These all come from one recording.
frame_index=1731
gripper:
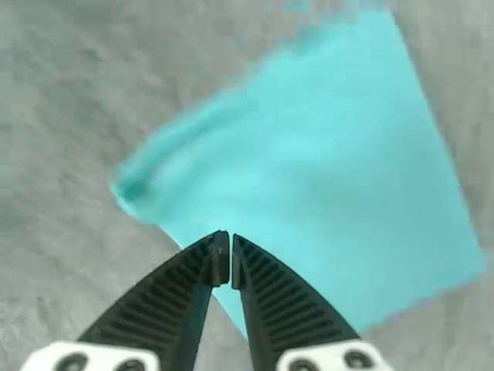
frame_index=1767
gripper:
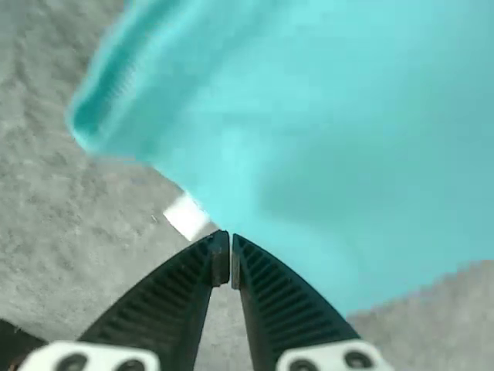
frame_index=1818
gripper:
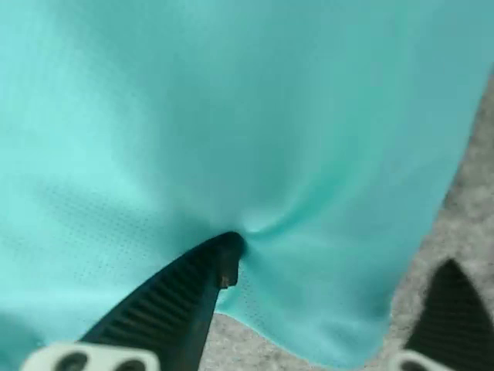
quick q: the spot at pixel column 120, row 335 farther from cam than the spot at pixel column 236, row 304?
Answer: No.
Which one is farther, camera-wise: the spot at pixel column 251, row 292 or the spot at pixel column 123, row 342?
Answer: The spot at pixel column 251, row 292.
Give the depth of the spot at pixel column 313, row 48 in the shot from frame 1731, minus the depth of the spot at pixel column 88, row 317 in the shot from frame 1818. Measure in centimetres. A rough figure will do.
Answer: 4 centimeters.
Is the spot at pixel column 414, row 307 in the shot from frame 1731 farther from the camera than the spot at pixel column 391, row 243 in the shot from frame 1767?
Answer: Yes.
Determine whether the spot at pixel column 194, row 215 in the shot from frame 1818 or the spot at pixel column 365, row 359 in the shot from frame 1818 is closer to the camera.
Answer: The spot at pixel column 194, row 215 in the shot from frame 1818.
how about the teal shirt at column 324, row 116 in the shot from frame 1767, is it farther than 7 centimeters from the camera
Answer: Yes.
